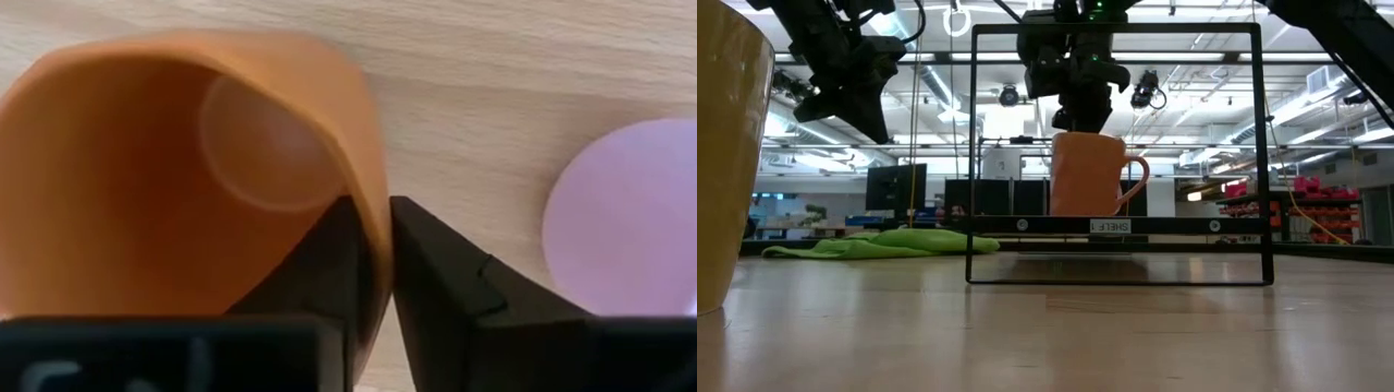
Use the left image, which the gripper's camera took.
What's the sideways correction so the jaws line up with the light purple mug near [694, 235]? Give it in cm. right: 7.4 centimetres
